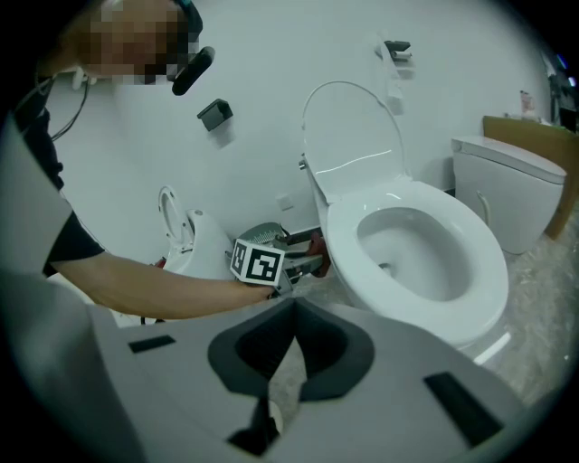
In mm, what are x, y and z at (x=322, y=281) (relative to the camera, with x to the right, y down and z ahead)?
(154, 287, 718)

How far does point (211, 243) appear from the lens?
2.328ft

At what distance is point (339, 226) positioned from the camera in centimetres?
34.3

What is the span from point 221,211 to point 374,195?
1060mm

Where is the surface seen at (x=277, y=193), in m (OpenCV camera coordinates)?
(-0.118, -0.247, 0.911)

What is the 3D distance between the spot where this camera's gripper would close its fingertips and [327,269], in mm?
245

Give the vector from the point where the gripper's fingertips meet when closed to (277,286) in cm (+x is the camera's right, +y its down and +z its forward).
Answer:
(-2.5, 5.1, 13.2)

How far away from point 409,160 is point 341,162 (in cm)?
66.1

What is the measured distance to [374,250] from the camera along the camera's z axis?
18.77 inches

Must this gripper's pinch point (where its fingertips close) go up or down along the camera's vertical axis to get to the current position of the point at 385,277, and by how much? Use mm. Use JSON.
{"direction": "down", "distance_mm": 25}

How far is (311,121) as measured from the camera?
409 millimetres

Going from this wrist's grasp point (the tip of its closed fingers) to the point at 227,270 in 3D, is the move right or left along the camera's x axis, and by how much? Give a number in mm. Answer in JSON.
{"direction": "left", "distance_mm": 408}

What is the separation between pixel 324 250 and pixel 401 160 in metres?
0.439

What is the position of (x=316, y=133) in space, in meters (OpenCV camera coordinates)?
(0.077, -0.344, 0.423)

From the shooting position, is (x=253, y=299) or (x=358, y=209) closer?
(x=253, y=299)

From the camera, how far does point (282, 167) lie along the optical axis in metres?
0.814

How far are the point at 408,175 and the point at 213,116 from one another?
39.69 inches

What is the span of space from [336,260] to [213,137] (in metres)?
1.035

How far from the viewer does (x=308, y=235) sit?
1048 mm

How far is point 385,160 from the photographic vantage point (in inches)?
15.88

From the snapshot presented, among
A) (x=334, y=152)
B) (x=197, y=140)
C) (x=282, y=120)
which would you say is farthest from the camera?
(x=197, y=140)

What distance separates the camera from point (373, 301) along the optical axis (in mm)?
158

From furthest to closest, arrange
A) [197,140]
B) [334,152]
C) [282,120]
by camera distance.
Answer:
[197,140] → [282,120] → [334,152]

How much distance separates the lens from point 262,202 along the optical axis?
953 mm

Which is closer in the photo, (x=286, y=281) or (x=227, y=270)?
(x=286, y=281)

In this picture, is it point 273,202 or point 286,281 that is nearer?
point 286,281

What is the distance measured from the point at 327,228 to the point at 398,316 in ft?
0.792
